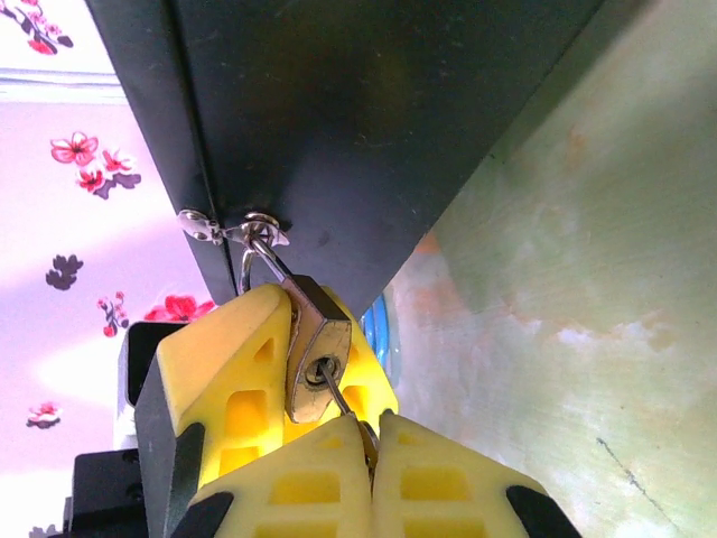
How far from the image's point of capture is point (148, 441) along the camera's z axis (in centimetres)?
11.3

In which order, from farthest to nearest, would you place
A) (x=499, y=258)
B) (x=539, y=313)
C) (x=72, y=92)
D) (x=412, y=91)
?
(x=72, y=92) → (x=499, y=258) → (x=539, y=313) → (x=412, y=91)

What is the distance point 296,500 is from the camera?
71 millimetres

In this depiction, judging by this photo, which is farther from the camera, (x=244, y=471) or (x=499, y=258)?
(x=499, y=258)

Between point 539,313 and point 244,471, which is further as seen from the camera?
point 539,313

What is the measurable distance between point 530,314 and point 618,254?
0.046 metres

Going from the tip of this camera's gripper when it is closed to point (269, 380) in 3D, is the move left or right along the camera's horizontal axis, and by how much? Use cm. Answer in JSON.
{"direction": "left", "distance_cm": 2.4}

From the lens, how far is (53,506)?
1.999 ft

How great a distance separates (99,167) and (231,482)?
0.779m

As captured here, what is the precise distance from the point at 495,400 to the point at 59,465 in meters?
0.693

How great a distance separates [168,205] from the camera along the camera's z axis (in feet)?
2.341

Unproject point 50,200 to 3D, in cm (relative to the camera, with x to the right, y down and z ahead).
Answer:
(-48.8, -11.0, 67.9)

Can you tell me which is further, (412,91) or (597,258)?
(597,258)

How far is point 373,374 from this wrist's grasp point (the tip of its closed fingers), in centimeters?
2.7

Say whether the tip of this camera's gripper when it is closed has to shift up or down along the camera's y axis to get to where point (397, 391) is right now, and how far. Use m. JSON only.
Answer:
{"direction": "down", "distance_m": 0.054}

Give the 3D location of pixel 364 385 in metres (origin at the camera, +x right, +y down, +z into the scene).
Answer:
(0.001, 0.031, 0.118)

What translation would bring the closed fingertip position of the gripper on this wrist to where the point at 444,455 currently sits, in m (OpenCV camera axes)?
(0.012, -0.005, -0.019)

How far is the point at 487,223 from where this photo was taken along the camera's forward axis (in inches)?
7.23

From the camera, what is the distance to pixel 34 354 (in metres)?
0.638

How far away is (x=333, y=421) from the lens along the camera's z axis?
88 mm

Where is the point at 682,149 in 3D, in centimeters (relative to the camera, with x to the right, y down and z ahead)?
(7.2, -2.7, 9.7)

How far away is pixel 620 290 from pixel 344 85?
3.50 inches

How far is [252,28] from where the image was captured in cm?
7.7

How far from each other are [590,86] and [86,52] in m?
0.765

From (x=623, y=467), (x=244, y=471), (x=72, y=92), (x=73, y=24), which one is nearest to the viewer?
(x=244, y=471)

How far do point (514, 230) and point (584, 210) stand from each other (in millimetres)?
37

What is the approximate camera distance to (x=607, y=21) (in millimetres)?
116
